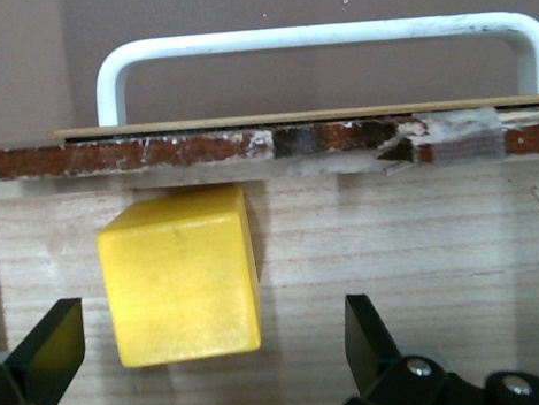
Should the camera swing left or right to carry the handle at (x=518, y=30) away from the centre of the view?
left

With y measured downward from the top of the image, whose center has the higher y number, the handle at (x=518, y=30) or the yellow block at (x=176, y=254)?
the yellow block

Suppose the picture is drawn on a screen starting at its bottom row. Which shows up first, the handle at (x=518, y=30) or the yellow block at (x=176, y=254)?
the yellow block

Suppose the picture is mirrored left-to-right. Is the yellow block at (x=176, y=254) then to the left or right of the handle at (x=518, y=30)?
right

